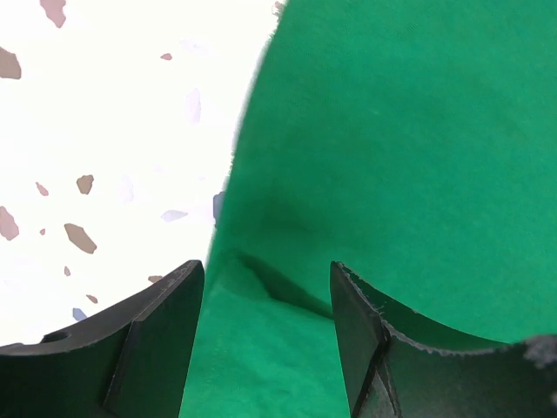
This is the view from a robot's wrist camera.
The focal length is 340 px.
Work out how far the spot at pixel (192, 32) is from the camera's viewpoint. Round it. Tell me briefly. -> About 6 in.
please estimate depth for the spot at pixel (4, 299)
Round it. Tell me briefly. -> Roughly 8 in from the viewpoint.
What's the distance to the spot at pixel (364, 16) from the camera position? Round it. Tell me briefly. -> Roughly 5 in from the viewpoint.
